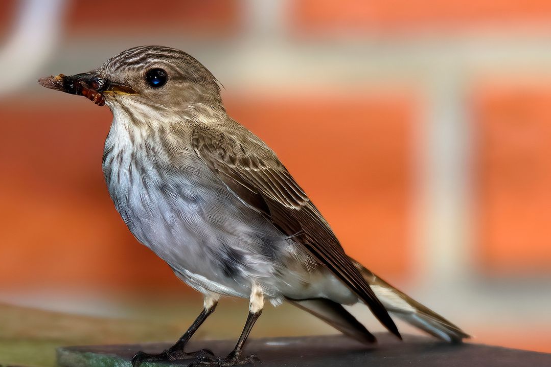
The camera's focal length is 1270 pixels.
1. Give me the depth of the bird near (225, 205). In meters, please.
Estimated at 0.356 meters.
